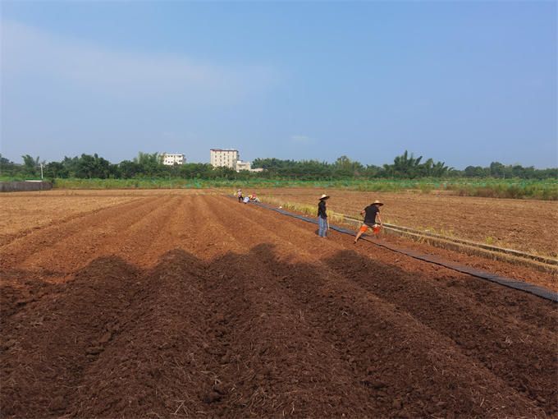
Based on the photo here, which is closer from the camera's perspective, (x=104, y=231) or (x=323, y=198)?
(x=323, y=198)

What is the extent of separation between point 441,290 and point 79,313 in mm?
5646

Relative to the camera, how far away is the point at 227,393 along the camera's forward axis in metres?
3.38

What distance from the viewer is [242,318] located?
5023mm

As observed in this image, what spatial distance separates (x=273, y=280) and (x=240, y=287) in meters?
0.89

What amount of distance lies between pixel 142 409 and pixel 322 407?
1538 millimetres

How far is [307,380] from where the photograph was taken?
3.36m

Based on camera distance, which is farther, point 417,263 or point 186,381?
point 417,263

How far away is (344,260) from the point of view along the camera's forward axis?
809cm

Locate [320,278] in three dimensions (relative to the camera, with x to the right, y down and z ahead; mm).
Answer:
(777, 1284, 6516)

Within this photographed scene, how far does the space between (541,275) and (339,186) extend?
55403 millimetres

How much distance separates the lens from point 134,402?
304 centimetres

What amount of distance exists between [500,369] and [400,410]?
1.39m

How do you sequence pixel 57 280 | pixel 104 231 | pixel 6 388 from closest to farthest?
pixel 6 388 → pixel 57 280 → pixel 104 231

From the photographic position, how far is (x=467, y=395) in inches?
125

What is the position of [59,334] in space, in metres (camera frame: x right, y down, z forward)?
(-2.81, 1.60, 4.45)

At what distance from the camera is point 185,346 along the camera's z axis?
4.11 m

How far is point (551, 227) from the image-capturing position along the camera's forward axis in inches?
535

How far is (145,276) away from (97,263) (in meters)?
1.34

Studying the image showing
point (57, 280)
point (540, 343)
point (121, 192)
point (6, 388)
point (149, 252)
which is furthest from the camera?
point (121, 192)

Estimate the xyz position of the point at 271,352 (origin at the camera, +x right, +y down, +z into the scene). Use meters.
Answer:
(-0.09, 1.60, 3.88)

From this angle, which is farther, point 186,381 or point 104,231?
point 104,231

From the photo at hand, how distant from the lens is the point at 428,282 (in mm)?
6062
